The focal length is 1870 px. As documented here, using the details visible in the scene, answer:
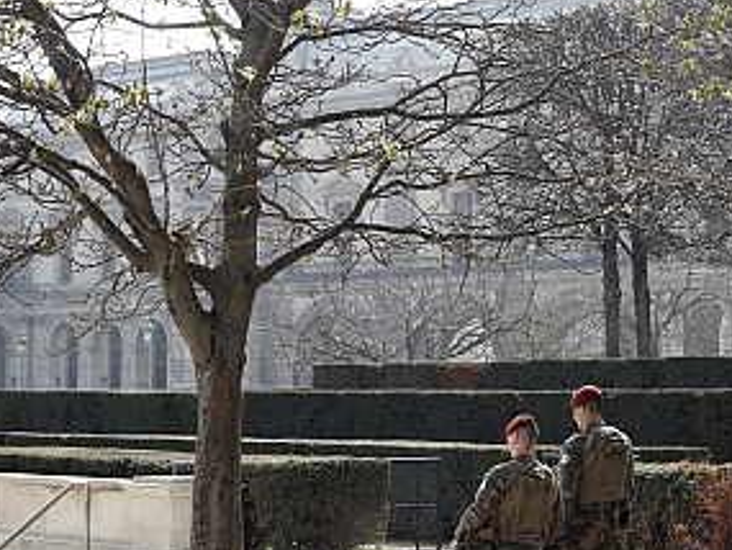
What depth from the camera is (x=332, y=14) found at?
9.50 m

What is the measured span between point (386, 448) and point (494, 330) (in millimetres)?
27273

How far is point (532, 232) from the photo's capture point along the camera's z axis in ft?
32.7

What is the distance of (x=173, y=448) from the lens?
1025 inches

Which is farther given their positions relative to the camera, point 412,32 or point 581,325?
point 581,325

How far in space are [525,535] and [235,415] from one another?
1.72 meters

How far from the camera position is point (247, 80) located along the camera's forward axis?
9727 millimetres

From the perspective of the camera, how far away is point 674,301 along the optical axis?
51.3 metres

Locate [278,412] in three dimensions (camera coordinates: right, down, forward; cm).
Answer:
(-135, 213, 2894)

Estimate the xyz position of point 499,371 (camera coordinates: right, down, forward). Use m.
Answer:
(2.30, 1.66, 31.99)

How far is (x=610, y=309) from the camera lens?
37.0m

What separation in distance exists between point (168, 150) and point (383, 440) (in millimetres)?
16015

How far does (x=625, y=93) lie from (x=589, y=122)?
67.8ft

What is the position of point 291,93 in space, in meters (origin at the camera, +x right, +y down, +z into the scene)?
(-0.44, -1.06, 11.02)

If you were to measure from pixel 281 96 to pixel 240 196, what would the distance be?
172cm

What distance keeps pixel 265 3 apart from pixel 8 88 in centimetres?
137

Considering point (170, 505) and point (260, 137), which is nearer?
point (260, 137)

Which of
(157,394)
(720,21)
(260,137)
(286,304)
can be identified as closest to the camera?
(260,137)

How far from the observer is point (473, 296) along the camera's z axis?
53.6 metres

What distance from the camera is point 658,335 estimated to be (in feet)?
166

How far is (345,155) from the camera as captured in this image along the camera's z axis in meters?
9.42

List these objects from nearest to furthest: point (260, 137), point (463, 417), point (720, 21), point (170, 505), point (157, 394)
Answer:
point (260, 137), point (720, 21), point (170, 505), point (463, 417), point (157, 394)

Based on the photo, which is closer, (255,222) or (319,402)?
(255,222)
